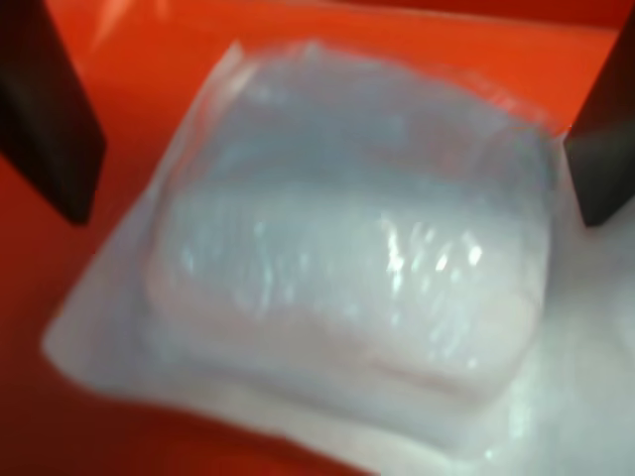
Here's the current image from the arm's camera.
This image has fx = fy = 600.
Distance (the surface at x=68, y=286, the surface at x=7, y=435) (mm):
26
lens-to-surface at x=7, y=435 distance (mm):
94
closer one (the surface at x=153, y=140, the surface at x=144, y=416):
surface at x=144, y=416
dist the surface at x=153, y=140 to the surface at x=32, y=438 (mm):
63
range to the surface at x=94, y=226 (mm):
115
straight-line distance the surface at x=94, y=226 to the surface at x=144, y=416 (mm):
40
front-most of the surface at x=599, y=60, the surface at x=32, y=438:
surface at x=32, y=438
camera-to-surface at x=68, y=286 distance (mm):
108
